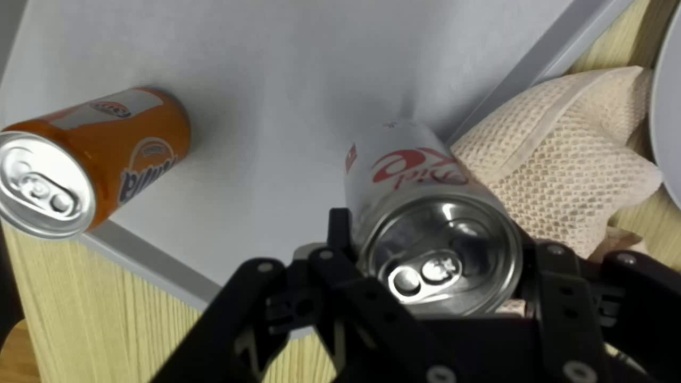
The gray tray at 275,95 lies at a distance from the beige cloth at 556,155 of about 7 inches.
